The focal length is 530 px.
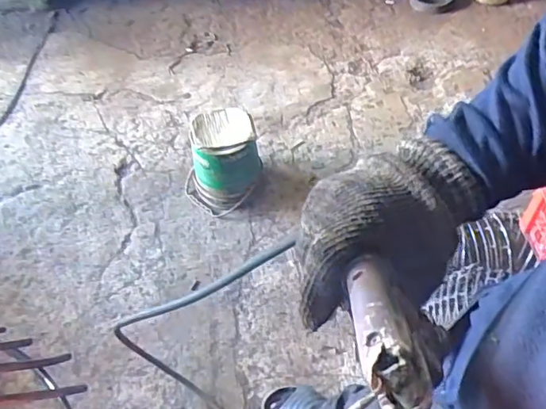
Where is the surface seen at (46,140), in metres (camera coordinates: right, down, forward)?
(-0.728, -0.205, 1.696)

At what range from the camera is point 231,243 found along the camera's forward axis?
145.6 cm

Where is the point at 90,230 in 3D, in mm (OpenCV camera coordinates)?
(-512, 73, 1484)

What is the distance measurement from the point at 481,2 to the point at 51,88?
1.606 m

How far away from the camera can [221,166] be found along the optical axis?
1.401 m

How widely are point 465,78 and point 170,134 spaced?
3.347 feet

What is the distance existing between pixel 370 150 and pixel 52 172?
0.983m

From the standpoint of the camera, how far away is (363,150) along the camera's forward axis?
1.644 metres

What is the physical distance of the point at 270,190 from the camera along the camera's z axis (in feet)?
5.229

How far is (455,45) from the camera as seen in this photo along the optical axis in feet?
6.378

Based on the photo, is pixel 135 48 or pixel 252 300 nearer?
pixel 252 300

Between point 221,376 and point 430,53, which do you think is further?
point 430,53

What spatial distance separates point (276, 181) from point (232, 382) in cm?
63.1

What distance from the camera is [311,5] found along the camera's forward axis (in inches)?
83.39

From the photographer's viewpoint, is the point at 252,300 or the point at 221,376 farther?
the point at 252,300

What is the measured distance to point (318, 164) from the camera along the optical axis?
5.381ft

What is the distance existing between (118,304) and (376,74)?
3.801 feet

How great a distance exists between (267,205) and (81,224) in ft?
1.748

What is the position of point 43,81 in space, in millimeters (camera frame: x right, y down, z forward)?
(-805, -432, 1848)

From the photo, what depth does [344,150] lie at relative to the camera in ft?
5.427

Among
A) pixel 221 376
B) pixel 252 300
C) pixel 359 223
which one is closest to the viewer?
pixel 359 223

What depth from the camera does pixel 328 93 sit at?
180.1 cm

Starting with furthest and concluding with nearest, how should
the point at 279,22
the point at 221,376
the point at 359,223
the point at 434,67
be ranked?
the point at 279,22 > the point at 434,67 > the point at 221,376 > the point at 359,223
